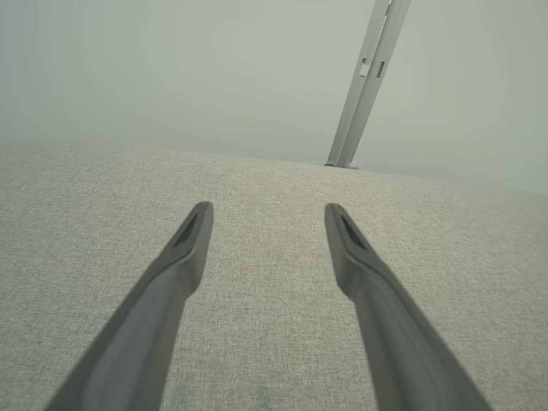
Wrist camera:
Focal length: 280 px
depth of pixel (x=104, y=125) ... 0.655 m
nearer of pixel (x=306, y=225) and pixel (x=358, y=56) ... pixel (x=306, y=225)
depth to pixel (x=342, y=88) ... 0.652 m
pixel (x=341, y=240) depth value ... 0.087 m
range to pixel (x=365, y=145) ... 0.748 m
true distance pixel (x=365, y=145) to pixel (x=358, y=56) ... 0.224 m
